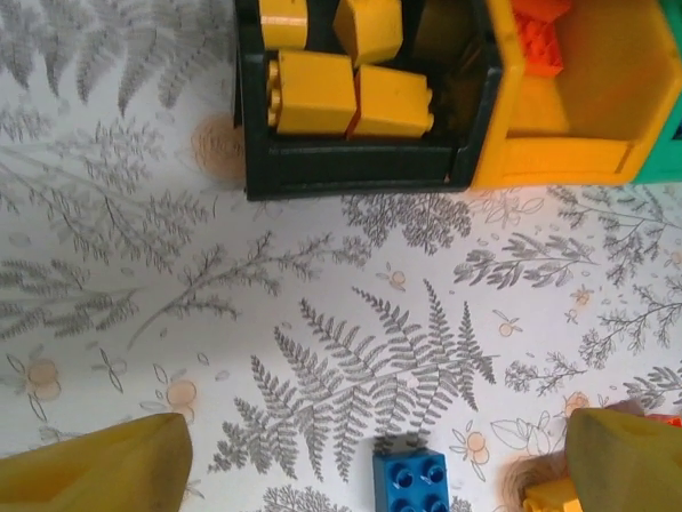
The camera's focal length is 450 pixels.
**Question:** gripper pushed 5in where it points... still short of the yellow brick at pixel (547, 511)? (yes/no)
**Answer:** No.

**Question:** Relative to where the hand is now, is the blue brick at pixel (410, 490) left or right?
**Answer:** Right.

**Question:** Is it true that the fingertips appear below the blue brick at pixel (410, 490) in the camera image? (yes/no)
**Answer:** No.

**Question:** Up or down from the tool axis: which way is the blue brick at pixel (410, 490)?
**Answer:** Down.

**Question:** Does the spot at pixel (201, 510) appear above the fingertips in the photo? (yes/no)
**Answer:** No.

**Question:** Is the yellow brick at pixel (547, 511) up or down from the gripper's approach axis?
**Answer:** Down.

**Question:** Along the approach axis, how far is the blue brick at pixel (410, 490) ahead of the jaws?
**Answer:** 2.9in.

